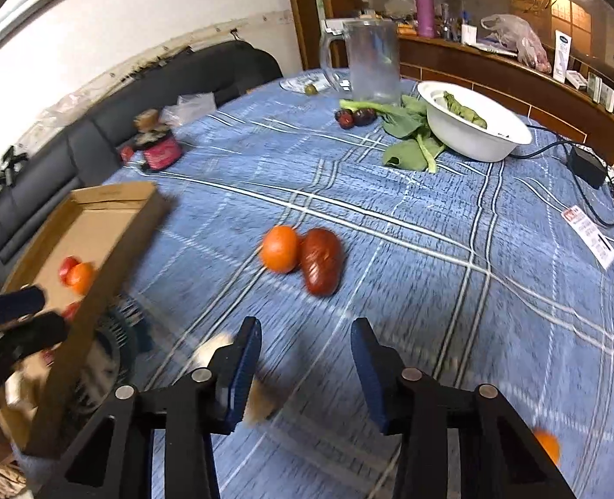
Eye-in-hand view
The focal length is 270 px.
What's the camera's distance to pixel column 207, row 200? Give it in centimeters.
approximately 26.8 cm
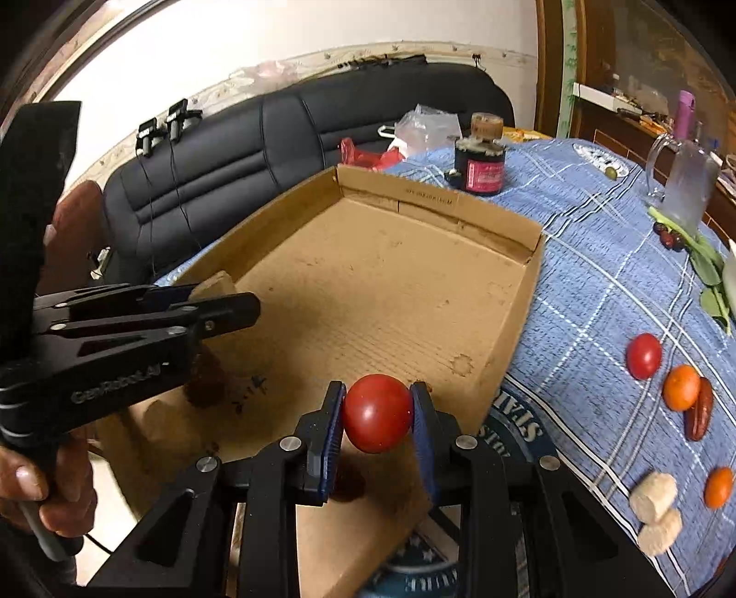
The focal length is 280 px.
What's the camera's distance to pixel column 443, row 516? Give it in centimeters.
approximately 11.1 cm
